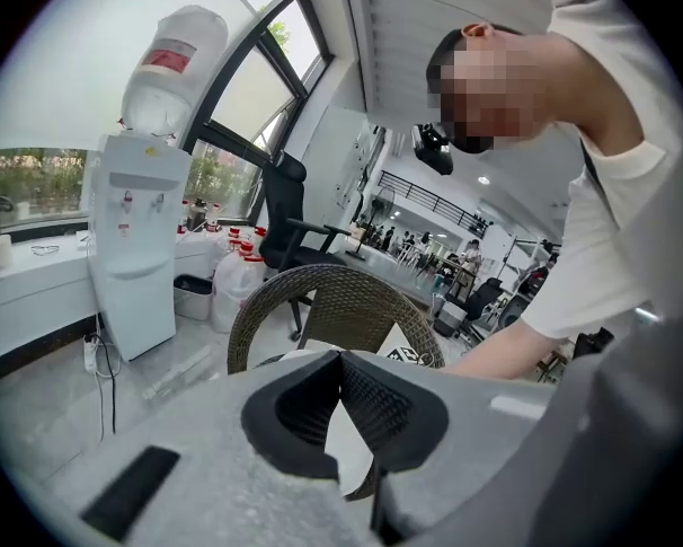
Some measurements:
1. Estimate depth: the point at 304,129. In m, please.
1.34
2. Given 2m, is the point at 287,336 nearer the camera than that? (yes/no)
yes
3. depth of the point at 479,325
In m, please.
2.68
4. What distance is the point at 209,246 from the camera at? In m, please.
0.93
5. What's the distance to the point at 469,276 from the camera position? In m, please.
2.95
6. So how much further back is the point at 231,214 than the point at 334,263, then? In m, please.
0.21
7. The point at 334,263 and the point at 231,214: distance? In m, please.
1.18
